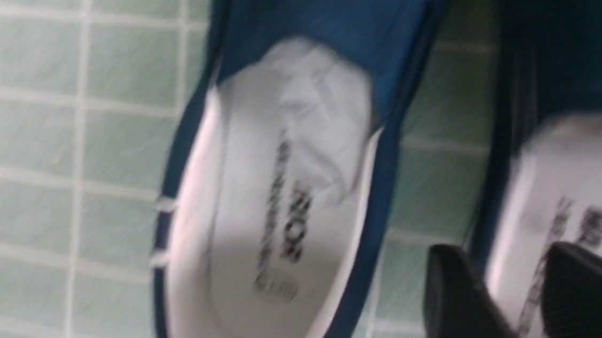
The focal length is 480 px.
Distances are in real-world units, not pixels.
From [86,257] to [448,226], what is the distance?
0.17 m

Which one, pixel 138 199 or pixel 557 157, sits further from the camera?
pixel 138 199

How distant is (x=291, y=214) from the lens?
19.2 cm

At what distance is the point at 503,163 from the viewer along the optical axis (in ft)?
0.63

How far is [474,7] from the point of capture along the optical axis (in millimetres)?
190

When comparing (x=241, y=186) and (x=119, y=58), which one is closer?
(x=241, y=186)

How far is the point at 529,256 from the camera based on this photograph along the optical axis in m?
0.20

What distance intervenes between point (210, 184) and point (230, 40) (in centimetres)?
5.4

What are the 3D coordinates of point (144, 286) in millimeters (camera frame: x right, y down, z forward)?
(-75, 56, 234)

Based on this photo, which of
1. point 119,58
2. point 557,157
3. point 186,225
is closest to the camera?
point 186,225

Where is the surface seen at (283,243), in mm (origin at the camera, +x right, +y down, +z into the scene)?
(-7, 30, 194)

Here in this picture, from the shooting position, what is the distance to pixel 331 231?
189mm

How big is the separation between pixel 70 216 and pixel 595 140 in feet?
0.77

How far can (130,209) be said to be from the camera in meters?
0.23

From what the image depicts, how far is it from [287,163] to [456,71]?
77mm

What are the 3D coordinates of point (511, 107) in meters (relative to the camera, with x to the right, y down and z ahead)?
(0.083, -0.024, 0.189)

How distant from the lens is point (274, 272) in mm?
195

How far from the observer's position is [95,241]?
23.7 cm

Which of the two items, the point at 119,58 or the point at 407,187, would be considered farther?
the point at 119,58

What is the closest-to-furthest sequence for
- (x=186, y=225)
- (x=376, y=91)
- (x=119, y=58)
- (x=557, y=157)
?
(x=376, y=91) → (x=186, y=225) → (x=557, y=157) → (x=119, y=58)

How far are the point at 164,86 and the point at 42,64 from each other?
0.208 ft

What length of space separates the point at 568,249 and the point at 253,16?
0.10m

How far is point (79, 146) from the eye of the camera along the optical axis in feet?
0.77
